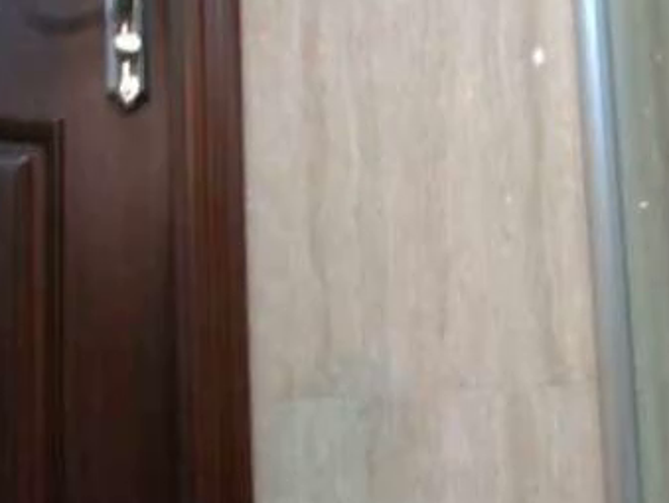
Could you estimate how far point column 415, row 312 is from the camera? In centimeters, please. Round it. 78 centimeters
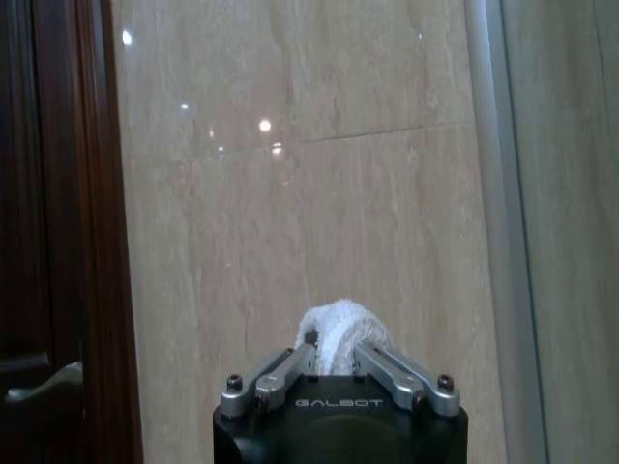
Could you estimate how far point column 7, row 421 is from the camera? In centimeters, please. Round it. 50 centimeters
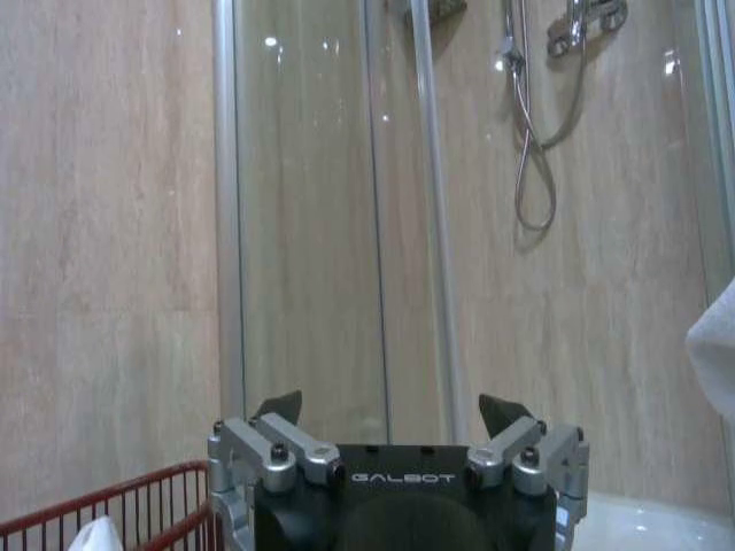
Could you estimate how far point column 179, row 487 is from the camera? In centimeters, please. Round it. 61 centimeters
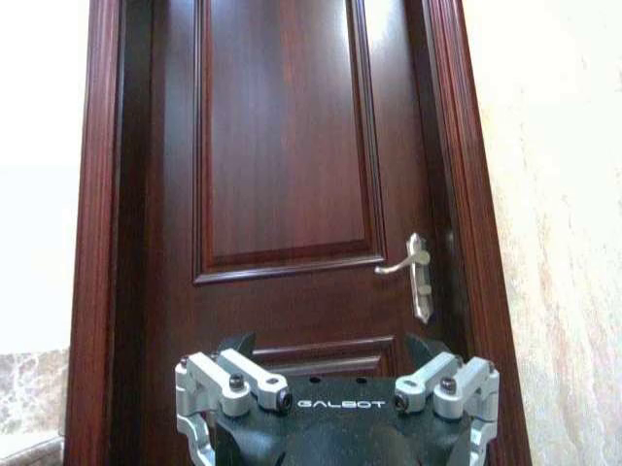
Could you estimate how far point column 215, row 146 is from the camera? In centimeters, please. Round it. 78 centimeters
